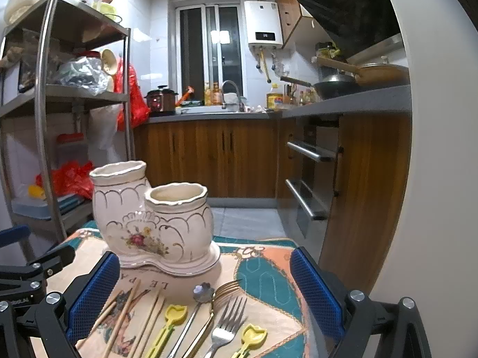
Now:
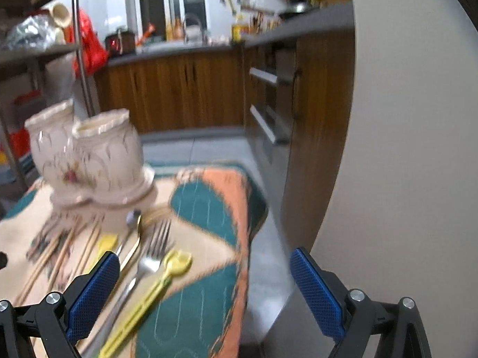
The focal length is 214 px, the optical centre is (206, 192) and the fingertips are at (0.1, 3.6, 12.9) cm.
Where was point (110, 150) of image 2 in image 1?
[190, 223]
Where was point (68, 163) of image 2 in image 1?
[137, 226]
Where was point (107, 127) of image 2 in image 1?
[189, 201]
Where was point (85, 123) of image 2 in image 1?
[161, 191]
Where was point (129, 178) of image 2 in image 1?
[201, 251]
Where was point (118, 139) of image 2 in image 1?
[198, 213]
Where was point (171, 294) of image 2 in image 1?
out of view
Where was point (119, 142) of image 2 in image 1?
[199, 216]
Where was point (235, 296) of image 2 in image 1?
out of view
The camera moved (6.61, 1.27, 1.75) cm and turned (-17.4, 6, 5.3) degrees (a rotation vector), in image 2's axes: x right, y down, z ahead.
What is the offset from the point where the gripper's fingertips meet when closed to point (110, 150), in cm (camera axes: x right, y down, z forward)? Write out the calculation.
In image 1: (190, 223)
Lens distortion: too large to triangulate
Estimated depth ≈ 22.6 cm
Right of the camera ≈ -11.0 cm
Down from the camera ≈ -4.9 cm
From the fingertips = (right, down, depth) − fingertips = (-11.0, -4.9, 22.6) − (0.1, 3.6, 12.9) = (-11.1, -8.5, 9.7) cm
Between the fingers? no
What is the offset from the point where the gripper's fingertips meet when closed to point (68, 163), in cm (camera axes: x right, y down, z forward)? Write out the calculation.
In image 1: (137, 226)
Lens distortion: too large to triangulate
Estimated depth ≈ 23.4 cm
Right of the camera ≈ -17.9 cm
Down from the camera ≈ -3.8 cm
From the fingertips = (right, down, depth) − fingertips = (-17.9, -3.8, 23.4) − (0.1, 3.6, 12.9) = (-18.0, -7.4, 10.5) cm
Between the fingers? no
